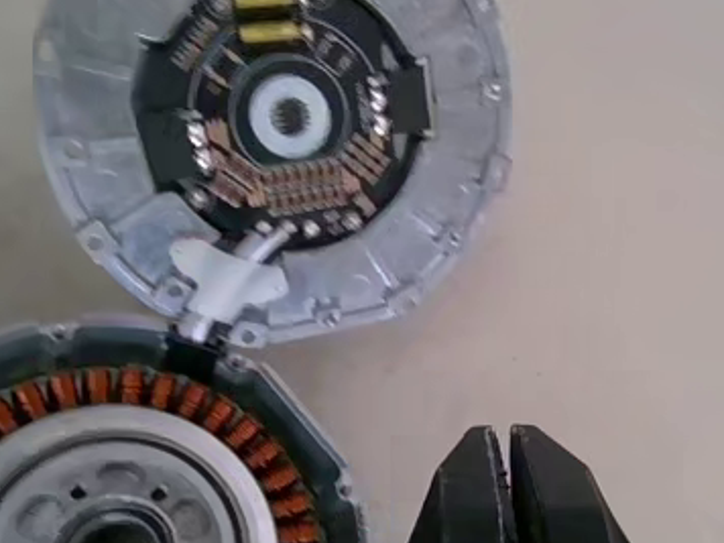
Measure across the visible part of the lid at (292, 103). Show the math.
True span ~ 8.3 cm
Edges: (38, 114), (508, 94)
Span in the image = sqrt((508 - 38)**2 + (114 - 94)**2) = 470 px
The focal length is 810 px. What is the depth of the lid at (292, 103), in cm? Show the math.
Depth = focal length * true span / span in the image = 810 * 8.3 / 470 = 14.3 cm
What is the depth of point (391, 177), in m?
0.150
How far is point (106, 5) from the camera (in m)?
0.133
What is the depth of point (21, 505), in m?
0.129
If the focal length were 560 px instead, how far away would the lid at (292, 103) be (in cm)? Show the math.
Depth = focal length * true span / span in the image = 560 * 8.3 / 470 = 9.9 cm
